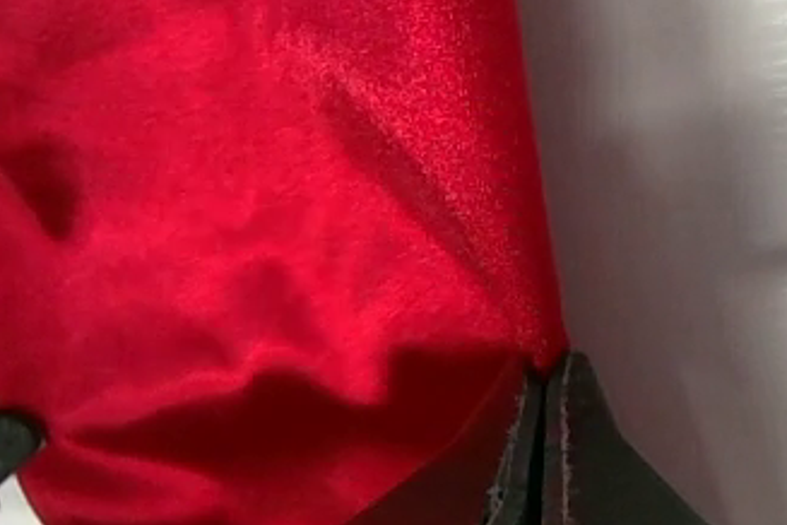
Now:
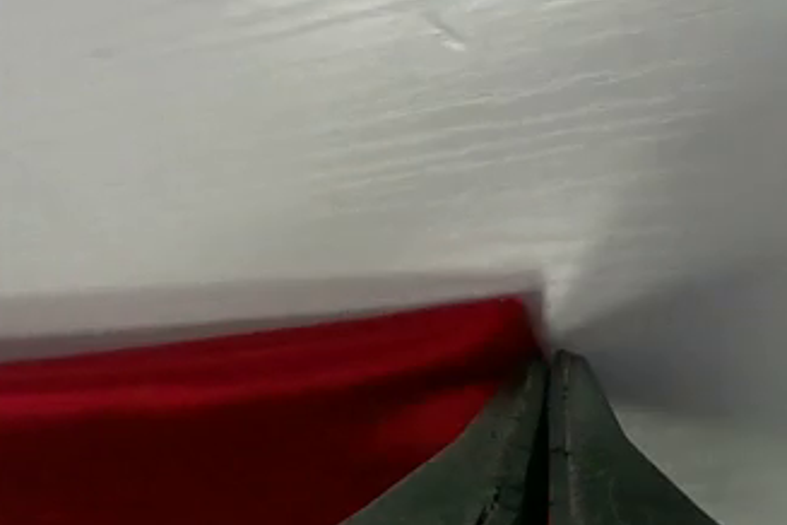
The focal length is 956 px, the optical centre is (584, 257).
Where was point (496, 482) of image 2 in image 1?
on the gripper
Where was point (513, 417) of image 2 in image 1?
on the gripper
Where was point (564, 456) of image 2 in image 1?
on the gripper
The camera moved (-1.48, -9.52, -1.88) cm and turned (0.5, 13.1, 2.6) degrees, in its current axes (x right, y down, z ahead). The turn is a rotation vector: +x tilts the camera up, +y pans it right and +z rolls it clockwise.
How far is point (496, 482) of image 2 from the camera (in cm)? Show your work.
Match in image 1: it moves with the camera, so can't triangulate
Depth ≈ 9.4 cm
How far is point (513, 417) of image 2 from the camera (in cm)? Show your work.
Match in image 1: it moves with the camera, so can't triangulate
Depth ≈ 11.5 cm
